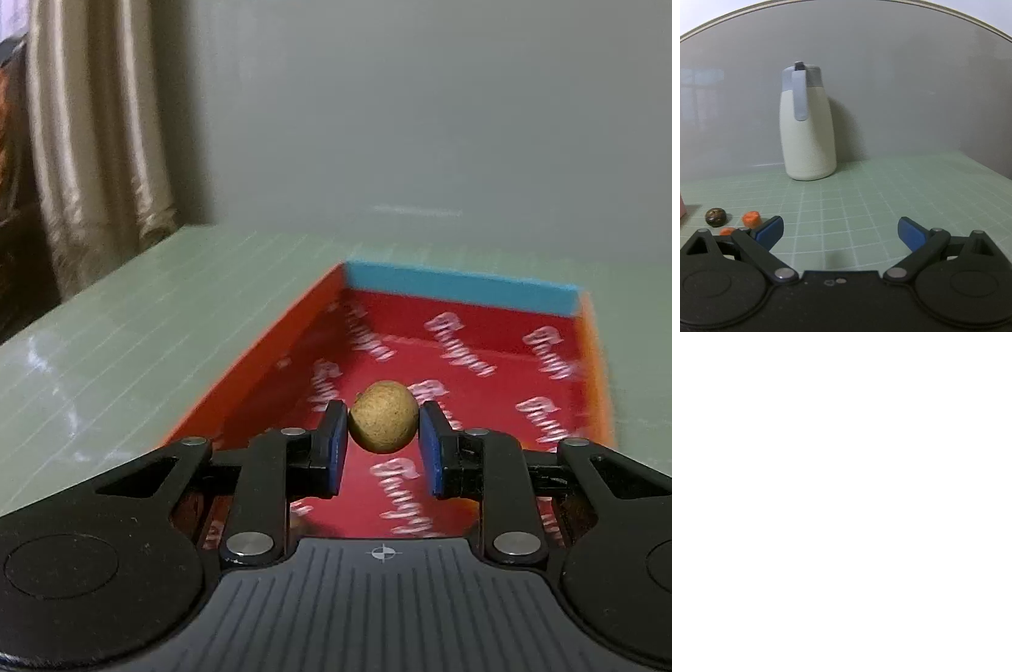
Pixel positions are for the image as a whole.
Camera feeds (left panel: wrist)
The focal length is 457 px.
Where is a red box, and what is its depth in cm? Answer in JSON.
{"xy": [263, 357], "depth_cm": 23.1}
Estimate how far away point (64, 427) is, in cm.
24.0
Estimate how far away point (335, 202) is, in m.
0.59
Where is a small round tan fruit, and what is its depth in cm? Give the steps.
Location: (383, 416)
Edges: (383, 380), (383, 453)
Span in pixels = 453 - 380 = 73 px
Actual span ~ 2.3 cm
Distance from the camera = focal length * actual span / span in pixels = 457 * 2.3 / 73 = 14.4 cm
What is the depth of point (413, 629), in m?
0.04
